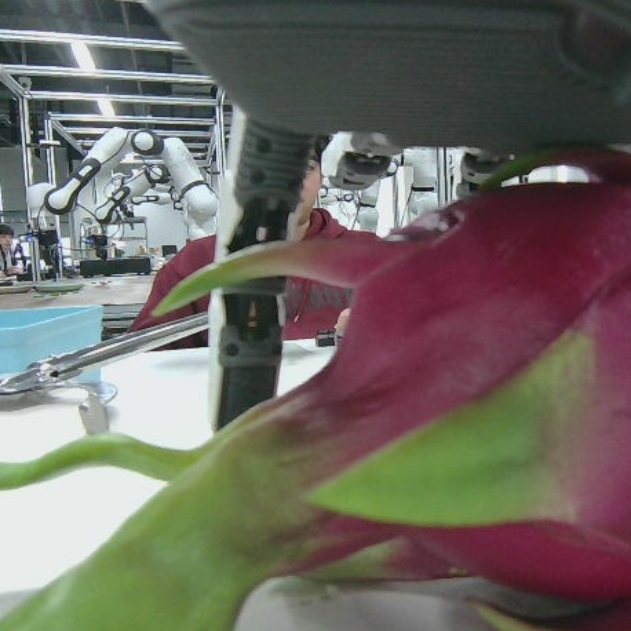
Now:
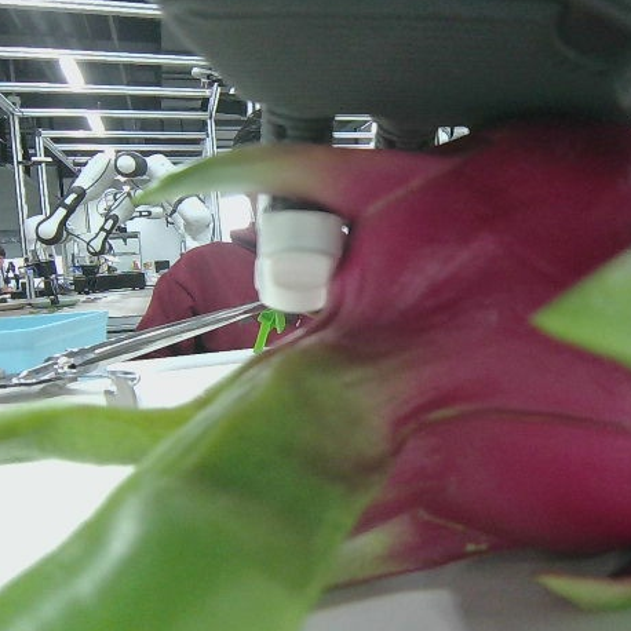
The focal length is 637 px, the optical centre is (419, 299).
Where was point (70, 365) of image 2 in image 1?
[53, 373]
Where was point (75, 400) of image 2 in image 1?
[53, 410]
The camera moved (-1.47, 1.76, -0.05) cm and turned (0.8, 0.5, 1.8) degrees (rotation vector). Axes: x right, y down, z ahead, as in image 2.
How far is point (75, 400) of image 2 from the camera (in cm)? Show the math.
Match in image 1: (53, 410)
Lens distortion: small
Without the rotation = (53, 410) rotated by (-0.8, -0.5, -1.8) degrees = (48, 431)
Shift in y = 431 - 400 = 31 px
Pixels from centre = 431 - 299 = 132 px
Depth = (focal length * move down - pixels from centre * move ahead) / shift = (637 * 1.76 - 132 * (-0.05)) / 31 = (1121.12 - (-6.6)) / 31 = 1127.72 / 31 = 36.4 cm
